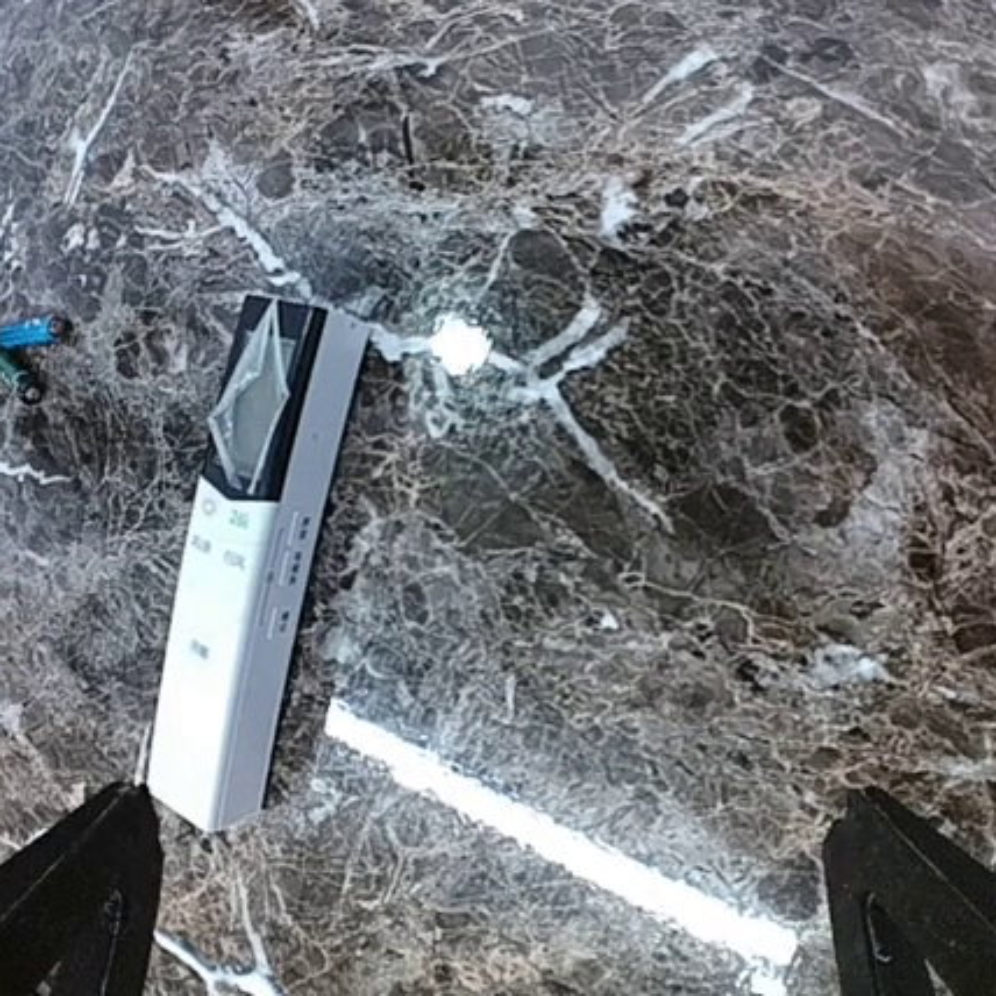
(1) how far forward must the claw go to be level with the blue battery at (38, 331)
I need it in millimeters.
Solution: about 206 mm
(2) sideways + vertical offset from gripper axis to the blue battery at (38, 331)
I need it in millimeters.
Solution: left by 181 mm, then up by 6 mm
